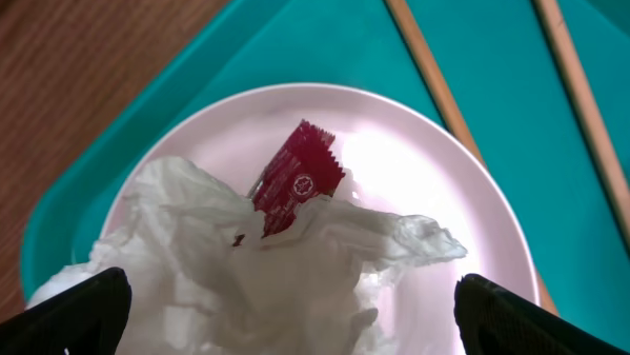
Question: How far must the end effector travel sideways and vertically to aim directly at the tray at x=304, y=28? (Unit: mm) A rough figure will do.
Answer: right 6, up 59

Question: fingertips to the tray, forward component along the gripper's pointing direction only? (Unit: mm) A rough figure will do. Number only.
Answer: 114

